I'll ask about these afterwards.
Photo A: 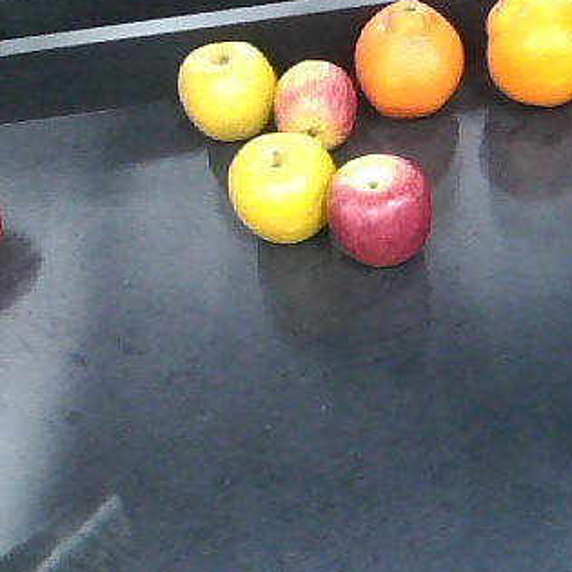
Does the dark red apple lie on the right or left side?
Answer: Right.
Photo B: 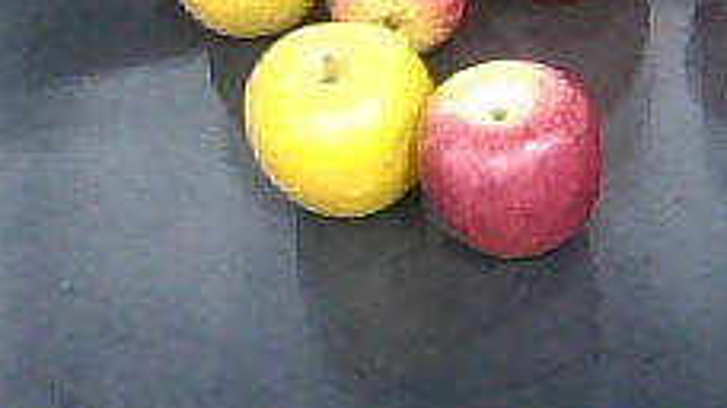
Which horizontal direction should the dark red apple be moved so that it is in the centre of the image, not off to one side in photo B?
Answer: Left.
